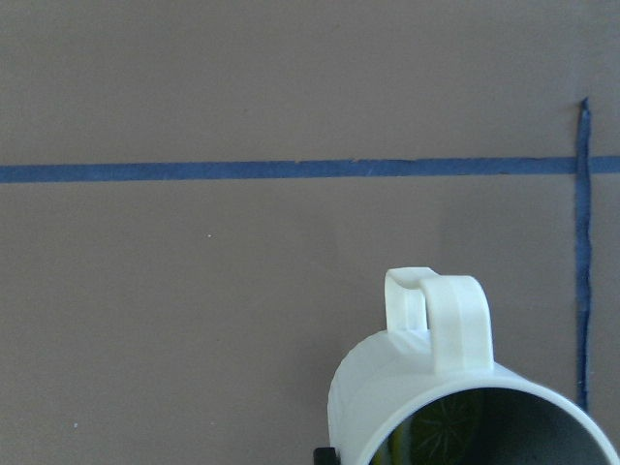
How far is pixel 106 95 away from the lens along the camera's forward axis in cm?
26.0

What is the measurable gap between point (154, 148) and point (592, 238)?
0.261m

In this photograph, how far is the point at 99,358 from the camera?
0.850ft

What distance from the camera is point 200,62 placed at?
10.29 inches

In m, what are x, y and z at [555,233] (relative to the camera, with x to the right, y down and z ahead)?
(0.144, -0.001, 0.264)

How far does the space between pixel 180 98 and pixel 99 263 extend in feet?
0.349

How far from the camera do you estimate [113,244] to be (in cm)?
26.0

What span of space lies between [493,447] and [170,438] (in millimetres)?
174

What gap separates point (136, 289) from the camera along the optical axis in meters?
0.260

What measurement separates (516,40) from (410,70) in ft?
0.216

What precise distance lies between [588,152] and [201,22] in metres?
0.239

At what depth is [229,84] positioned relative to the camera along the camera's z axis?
0.858 ft

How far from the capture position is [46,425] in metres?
0.258

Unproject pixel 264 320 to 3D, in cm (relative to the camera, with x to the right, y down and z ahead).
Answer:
(-2.6, 4.9, 26.1)

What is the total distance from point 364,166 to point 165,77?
12.7cm

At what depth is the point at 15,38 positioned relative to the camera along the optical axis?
0.850 feet

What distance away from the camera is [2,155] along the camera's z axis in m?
0.258

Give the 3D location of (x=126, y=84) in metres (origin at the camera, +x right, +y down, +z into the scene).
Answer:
(-0.106, -0.087, 0.260)
